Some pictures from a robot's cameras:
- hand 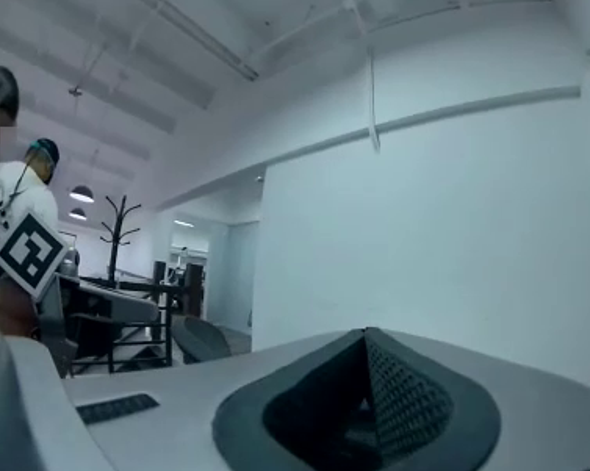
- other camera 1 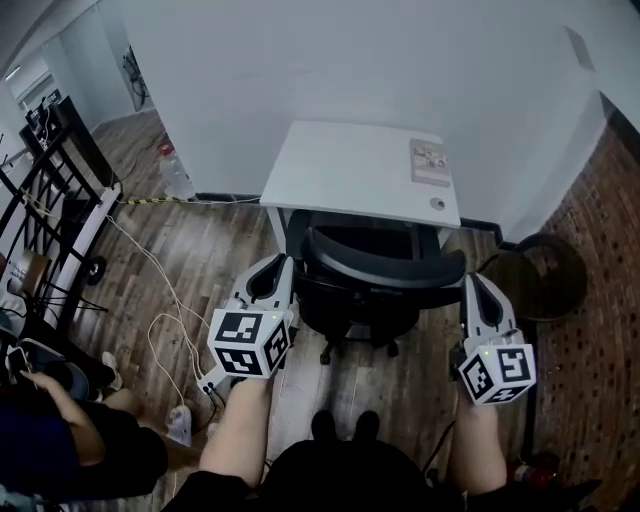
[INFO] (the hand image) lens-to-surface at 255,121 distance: 2.31 m
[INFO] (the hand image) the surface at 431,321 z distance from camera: 0.98 m
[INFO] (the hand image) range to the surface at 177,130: 4.13 m
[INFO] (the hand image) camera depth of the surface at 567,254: 0.58 m
